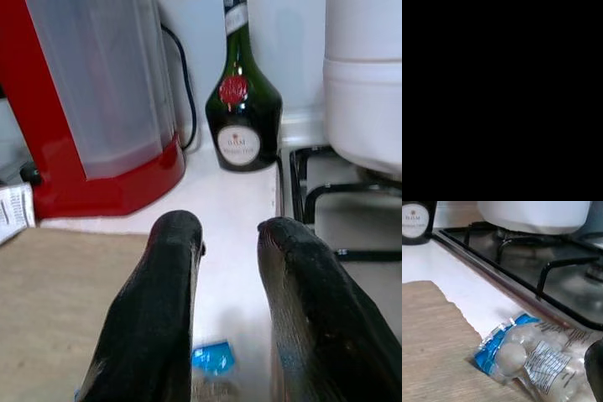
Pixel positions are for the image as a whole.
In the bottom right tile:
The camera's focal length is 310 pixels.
camera proximity the point at column 402, row 202 vs the point at column 412, row 308: the point at column 412, row 308
camera proximity the point at column 439, row 388 vs the point at column 439, row 202: the point at column 439, row 388
camera proximity the point at column 452, row 387 vs the point at column 565, row 336: the point at column 452, row 387
